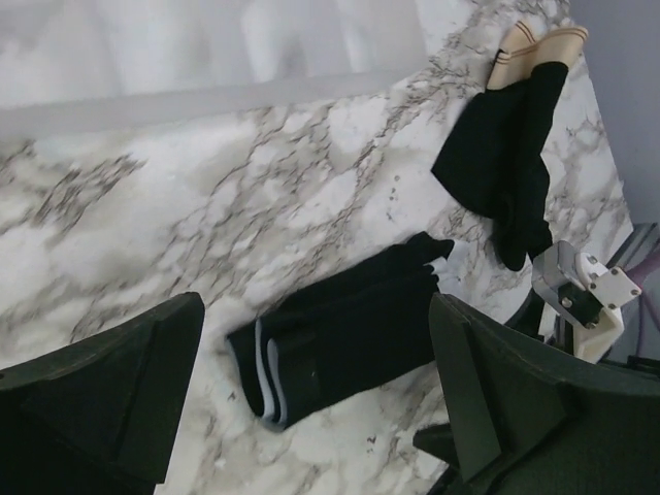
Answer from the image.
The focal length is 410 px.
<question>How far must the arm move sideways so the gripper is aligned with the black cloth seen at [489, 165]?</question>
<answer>Right by 16.4 cm</answer>
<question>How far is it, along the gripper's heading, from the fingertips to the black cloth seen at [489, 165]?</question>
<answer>24.7 cm</answer>
